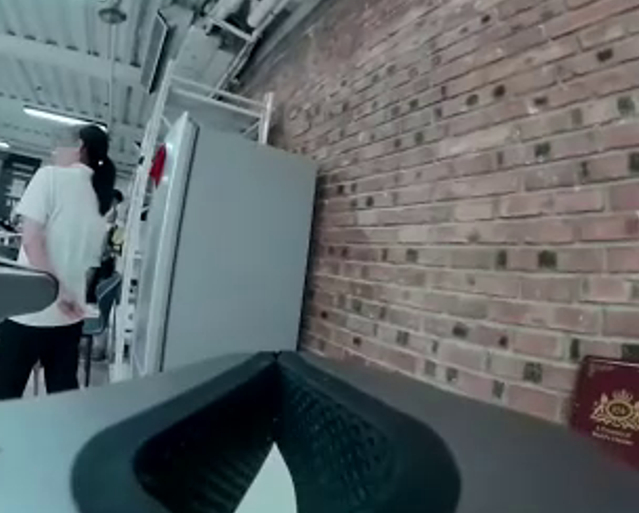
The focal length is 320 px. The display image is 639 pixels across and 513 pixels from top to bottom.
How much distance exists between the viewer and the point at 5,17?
154.2cm

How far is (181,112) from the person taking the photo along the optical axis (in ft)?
4.934

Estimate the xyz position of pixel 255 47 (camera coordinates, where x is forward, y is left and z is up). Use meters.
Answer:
(2.153, 0.490, 1.674)

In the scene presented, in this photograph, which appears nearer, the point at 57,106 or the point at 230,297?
the point at 230,297

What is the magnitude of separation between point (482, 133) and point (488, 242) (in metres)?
0.272

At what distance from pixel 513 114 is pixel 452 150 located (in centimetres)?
18.4

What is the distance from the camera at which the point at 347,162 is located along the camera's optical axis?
3.792 ft

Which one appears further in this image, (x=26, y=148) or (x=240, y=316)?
(x=26, y=148)

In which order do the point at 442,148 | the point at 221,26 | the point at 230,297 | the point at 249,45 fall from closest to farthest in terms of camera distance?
the point at 442,148
the point at 230,297
the point at 221,26
the point at 249,45

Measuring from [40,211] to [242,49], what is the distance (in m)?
1.720

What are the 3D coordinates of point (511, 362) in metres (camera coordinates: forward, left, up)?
(0.650, -0.416, -0.239)

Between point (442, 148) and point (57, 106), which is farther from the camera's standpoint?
point (57, 106)

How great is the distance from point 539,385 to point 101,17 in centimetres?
268.0

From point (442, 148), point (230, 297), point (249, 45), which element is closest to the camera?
point (442, 148)

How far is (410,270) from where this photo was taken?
897mm

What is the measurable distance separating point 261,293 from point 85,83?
3.504m

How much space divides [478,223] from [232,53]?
2114 millimetres

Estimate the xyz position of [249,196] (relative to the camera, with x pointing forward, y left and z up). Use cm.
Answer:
(103.6, 23.7, 20.0)

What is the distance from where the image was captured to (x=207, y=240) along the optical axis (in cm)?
96.2

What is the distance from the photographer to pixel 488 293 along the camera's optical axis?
709 millimetres

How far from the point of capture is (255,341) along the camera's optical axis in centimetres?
109.0

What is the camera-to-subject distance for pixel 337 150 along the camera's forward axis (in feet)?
3.979

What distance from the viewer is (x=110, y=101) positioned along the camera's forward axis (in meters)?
2.847
